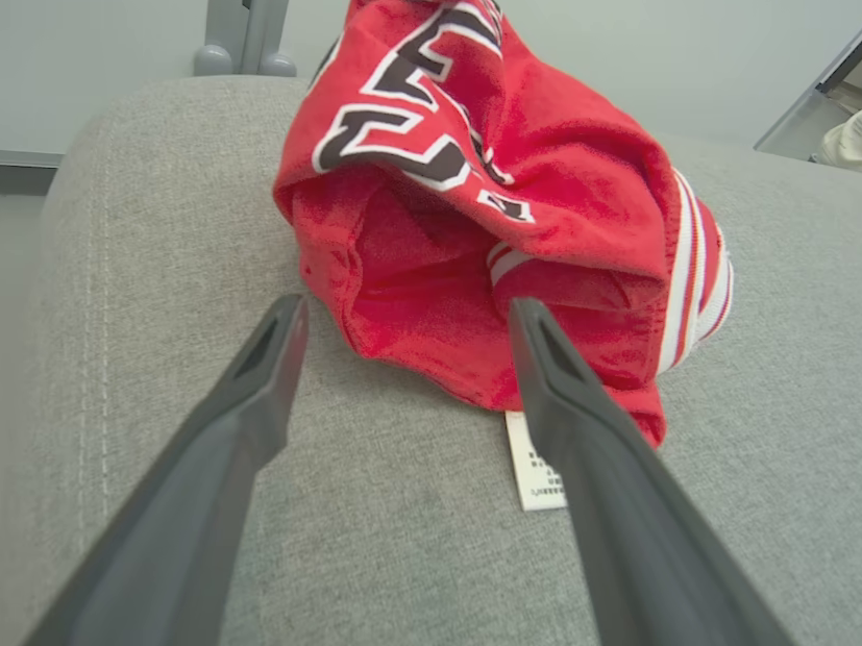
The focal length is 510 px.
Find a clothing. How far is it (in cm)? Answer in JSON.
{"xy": [479, 191], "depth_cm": 12.9}
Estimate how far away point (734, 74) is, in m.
0.786
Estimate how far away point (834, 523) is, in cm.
18.1
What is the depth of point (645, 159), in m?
0.155
